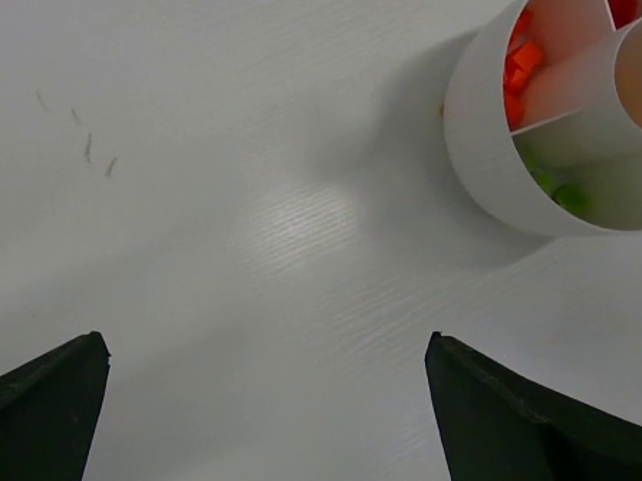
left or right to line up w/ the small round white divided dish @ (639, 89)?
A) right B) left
A) right
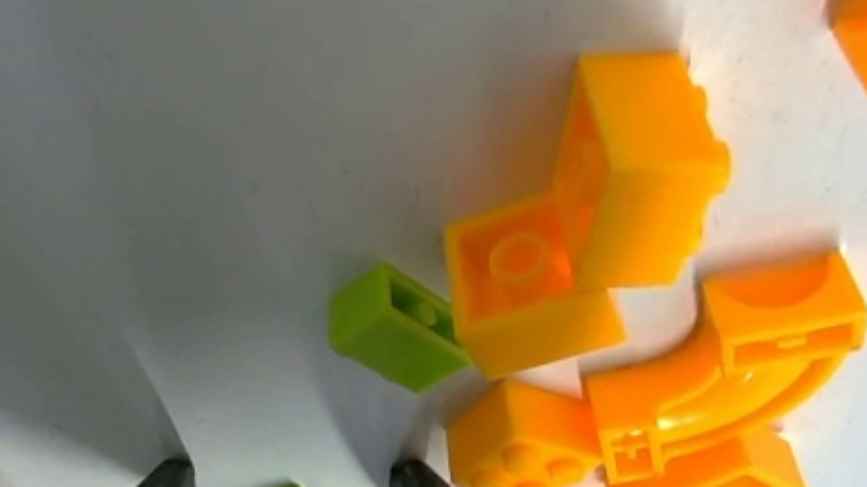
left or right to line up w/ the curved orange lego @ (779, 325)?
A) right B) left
A) right
